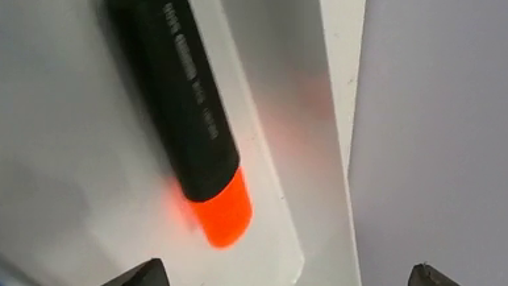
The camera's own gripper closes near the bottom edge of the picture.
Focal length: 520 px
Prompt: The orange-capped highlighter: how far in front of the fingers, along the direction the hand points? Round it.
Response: ~3 centimetres.

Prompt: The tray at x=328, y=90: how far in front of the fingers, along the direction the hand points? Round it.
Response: ~5 centimetres.

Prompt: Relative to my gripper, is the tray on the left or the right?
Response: Right.

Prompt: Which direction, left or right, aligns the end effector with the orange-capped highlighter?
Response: Left.

